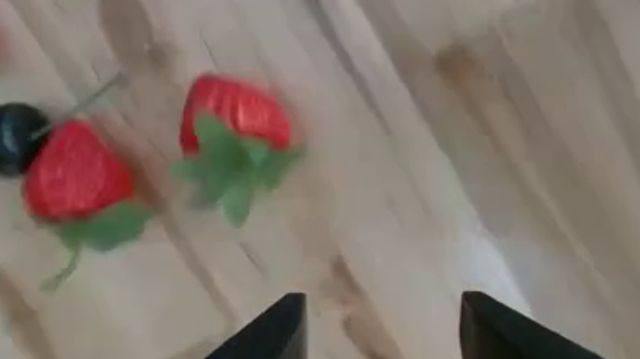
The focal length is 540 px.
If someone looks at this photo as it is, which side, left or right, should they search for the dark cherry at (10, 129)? Left
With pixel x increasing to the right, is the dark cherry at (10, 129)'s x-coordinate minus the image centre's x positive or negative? Negative
